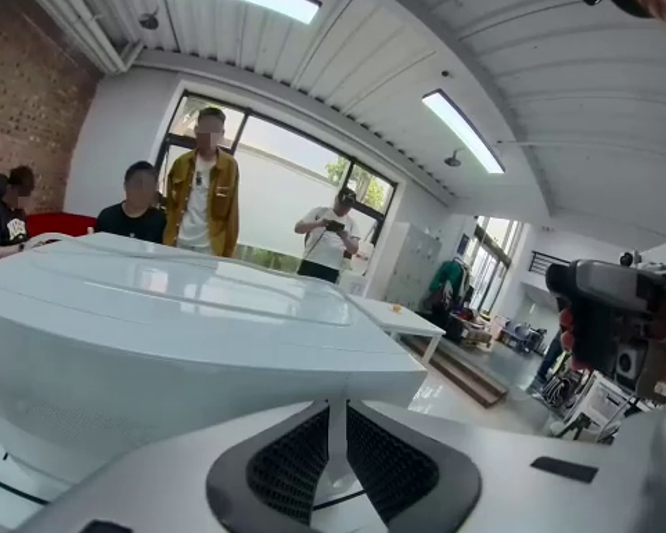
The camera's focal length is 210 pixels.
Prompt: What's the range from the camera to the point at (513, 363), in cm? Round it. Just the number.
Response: 335

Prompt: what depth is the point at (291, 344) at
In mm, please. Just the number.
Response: 172

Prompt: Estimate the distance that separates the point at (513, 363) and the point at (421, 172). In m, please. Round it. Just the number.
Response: 4.39

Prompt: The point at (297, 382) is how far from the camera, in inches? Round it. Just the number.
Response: 6

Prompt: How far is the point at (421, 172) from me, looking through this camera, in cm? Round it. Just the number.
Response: 343

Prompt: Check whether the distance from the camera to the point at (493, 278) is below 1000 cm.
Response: Yes.

